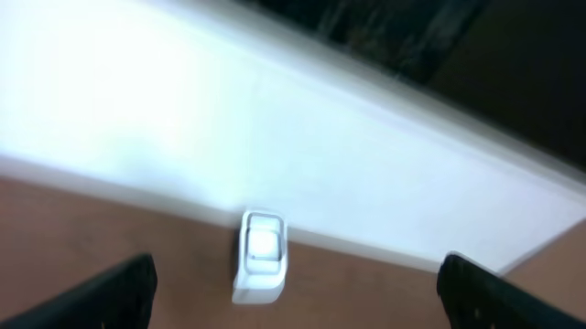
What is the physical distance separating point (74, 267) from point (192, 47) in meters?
0.38

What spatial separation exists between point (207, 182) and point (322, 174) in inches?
8.39

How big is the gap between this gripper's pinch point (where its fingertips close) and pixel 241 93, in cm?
38.7

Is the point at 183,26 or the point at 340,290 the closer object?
the point at 183,26

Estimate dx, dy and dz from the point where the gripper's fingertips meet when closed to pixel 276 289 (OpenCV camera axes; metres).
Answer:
(-0.032, 0.183, 0.421)

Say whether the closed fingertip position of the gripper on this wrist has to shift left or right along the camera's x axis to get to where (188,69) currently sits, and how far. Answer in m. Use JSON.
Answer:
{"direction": "left", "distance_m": 0.150}

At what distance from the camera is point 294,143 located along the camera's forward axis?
0.51m

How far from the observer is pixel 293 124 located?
1.601 ft

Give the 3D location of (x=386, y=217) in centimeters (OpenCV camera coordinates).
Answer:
(20.2, 11.6, 65.6)

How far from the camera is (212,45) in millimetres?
406

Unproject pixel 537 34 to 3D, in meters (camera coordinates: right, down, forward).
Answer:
(0.628, -0.339, 0.764)

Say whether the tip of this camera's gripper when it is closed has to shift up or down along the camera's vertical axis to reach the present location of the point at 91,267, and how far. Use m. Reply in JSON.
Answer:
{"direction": "down", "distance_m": 0.129}

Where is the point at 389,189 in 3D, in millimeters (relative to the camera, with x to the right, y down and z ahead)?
(191, 50, 603)

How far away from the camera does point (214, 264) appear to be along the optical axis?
56.4 cm

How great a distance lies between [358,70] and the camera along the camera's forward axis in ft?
1.63

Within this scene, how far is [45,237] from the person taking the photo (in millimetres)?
466

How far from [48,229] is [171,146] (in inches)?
9.41

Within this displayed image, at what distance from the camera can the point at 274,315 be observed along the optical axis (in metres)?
0.54

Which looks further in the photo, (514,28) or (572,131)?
(572,131)

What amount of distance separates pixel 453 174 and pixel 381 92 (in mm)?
248

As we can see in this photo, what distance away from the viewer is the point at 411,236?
27.88 inches

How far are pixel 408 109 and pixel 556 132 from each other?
0.78 meters

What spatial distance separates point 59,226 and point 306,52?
1.611 feet

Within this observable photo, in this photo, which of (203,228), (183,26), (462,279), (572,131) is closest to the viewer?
(462,279)

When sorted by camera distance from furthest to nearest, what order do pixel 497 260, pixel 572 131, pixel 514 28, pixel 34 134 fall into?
pixel 572 131 > pixel 497 260 > pixel 514 28 > pixel 34 134

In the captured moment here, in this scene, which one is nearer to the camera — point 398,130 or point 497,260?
point 398,130

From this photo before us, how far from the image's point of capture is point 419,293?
760 millimetres
